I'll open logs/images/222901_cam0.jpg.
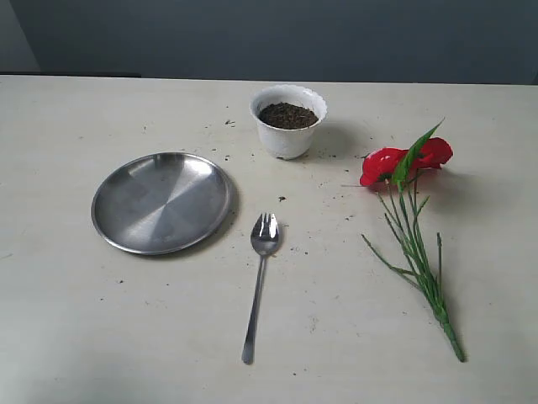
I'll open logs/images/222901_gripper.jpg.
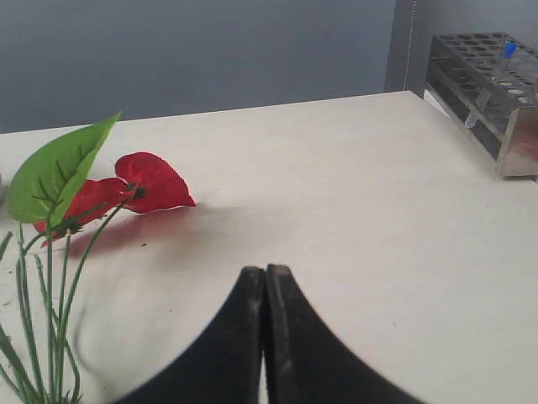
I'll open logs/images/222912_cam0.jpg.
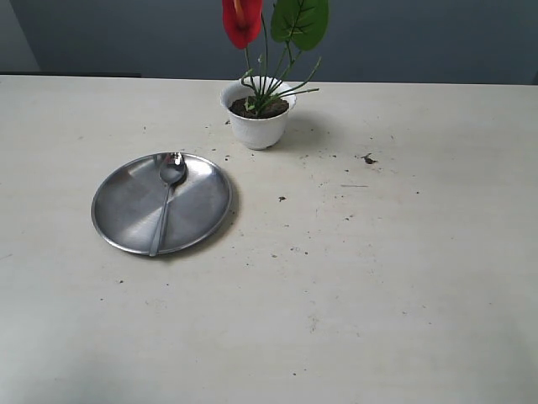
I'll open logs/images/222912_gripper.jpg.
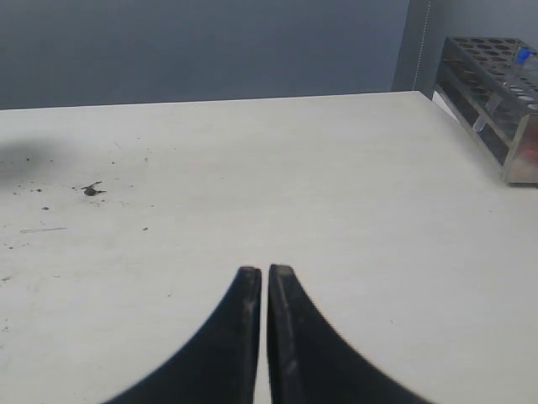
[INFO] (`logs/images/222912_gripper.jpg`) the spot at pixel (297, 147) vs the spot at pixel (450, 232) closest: the spot at pixel (450, 232)
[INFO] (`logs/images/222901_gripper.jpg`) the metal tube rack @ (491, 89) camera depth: 0.498 metres
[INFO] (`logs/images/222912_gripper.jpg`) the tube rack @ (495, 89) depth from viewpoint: 0.514 metres
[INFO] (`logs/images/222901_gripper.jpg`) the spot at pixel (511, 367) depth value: 0.290 metres
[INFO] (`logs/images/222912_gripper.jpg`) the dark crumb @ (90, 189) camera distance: 0.455 metres
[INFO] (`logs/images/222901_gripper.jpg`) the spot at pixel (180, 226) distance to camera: 0.444 metres
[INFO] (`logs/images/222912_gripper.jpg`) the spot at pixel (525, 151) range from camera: 0.463 metres
